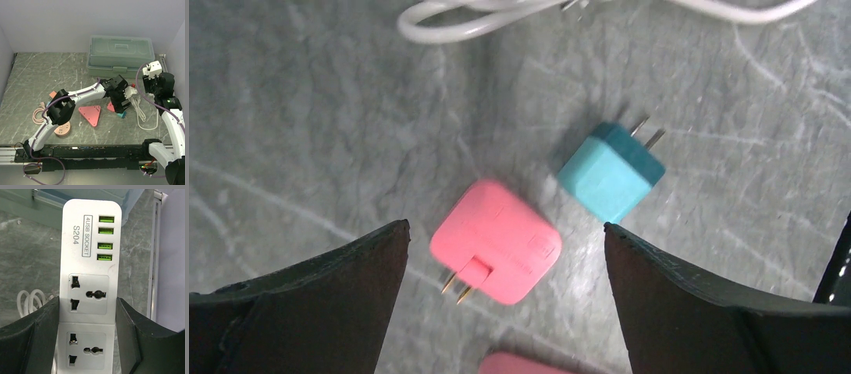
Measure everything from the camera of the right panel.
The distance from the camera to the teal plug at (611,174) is 17.7 centimeters.
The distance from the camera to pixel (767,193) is 21.8 centimeters.
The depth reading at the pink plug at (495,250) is 19.0 centimeters.
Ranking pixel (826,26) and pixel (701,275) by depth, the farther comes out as pixel (826,26).
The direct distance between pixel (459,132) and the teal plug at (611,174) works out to 8.7 centimeters.
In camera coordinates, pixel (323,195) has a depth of 19.0 centimeters.
